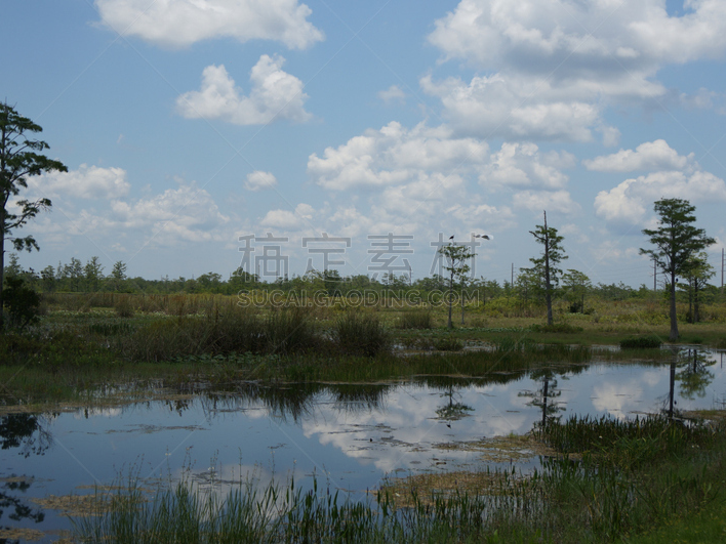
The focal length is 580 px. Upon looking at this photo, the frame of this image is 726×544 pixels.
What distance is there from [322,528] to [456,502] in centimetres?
144

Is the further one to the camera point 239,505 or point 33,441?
point 33,441

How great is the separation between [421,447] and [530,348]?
1460 centimetres

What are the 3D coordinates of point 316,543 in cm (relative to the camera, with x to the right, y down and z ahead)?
(-46, 269, 578)

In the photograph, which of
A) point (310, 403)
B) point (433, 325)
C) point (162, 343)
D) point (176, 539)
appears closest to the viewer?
point (176, 539)

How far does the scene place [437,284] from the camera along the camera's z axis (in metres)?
64.3

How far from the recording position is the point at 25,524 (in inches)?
240

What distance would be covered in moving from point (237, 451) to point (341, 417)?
322cm

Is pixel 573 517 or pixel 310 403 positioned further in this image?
pixel 310 403

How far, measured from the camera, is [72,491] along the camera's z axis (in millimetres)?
7105

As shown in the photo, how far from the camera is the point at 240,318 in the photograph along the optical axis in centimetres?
1976

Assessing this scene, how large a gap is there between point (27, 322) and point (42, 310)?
14276 millimetres

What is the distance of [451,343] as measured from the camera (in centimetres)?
2477

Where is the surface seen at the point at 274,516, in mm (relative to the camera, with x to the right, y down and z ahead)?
(-982, 2715, 6463)

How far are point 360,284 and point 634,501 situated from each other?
2563 inches

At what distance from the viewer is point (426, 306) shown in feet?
168

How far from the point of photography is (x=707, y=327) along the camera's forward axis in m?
38.8

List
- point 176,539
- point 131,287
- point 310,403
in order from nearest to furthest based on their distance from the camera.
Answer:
1. point 176,539
2. point 310,403
3. point 131,287

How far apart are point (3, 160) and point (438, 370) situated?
15.2m

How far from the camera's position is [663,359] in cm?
2292

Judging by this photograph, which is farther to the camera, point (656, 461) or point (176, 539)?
point (656, 461)

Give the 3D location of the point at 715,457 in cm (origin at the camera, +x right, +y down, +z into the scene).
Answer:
(500, 264, 834)

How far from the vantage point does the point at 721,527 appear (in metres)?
5.25
